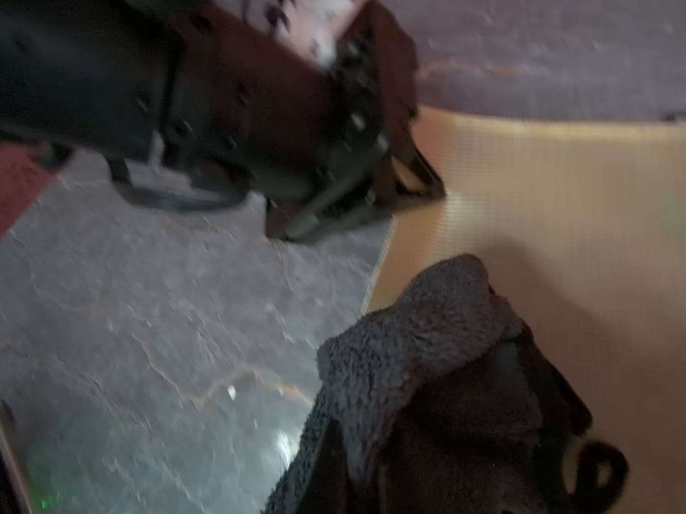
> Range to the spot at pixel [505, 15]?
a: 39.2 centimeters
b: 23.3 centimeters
b
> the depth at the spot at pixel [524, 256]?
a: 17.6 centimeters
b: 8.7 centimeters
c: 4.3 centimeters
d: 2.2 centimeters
a
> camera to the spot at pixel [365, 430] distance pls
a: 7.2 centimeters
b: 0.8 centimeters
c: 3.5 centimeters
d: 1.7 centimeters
a
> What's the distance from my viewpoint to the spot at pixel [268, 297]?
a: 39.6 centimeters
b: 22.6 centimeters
b
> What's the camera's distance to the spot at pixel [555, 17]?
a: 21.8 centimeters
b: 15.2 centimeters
a
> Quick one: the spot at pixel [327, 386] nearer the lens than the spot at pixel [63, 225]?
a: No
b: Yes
b
